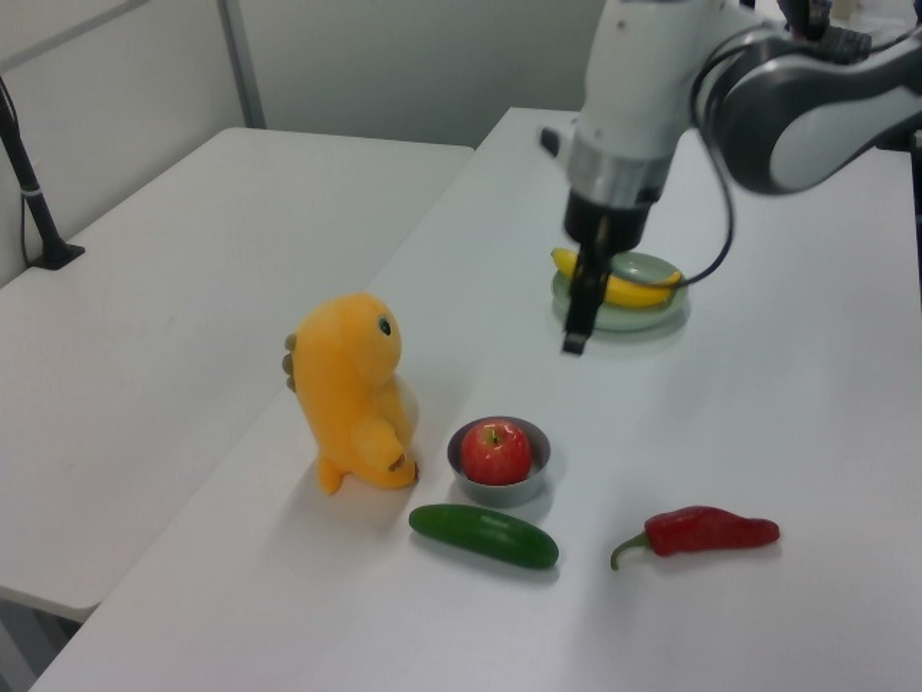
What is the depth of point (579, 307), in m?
0.795
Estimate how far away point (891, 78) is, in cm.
62.8
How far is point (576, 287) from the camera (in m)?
0.785
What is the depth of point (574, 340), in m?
0.842
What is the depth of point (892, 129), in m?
0.658
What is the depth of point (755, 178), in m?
0.661
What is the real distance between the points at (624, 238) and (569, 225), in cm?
5.1
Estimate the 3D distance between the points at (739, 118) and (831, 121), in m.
0.063
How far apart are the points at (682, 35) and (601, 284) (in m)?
0.221
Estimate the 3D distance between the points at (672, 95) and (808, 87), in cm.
10.3
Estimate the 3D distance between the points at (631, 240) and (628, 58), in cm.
17.6
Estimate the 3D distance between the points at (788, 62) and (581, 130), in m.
0.169
